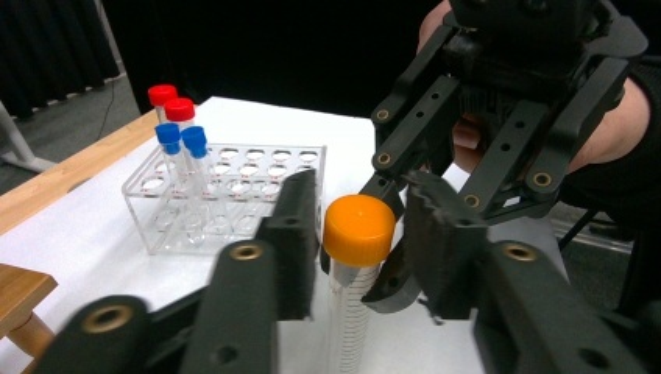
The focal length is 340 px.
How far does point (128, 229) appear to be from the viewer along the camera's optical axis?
1.061 ft

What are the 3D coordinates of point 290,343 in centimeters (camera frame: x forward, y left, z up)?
(23.7, 2.7, -11.0)

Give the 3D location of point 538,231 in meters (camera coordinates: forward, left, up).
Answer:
(0.329, -0.205, -0.043)

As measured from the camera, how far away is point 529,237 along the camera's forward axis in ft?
1.055

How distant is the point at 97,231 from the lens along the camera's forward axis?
322 millimetres

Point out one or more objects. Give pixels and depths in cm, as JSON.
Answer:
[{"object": "orange cap", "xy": [359, 228], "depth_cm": 9.5}]

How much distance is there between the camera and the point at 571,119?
110 millimetres

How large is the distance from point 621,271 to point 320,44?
1.205 metres

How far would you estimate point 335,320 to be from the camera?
12.4 centimetres

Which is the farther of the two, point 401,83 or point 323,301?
point 323,301

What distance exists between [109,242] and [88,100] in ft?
7.312

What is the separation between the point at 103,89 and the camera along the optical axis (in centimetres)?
218.4

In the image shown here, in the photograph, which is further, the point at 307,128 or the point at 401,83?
the point at 307,128

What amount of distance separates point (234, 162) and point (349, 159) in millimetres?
171

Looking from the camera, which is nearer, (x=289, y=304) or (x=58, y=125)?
(x=289, y=304)

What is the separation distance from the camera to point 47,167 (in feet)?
4.618

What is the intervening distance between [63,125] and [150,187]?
201.5 cm

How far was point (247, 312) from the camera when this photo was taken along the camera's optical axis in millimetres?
53
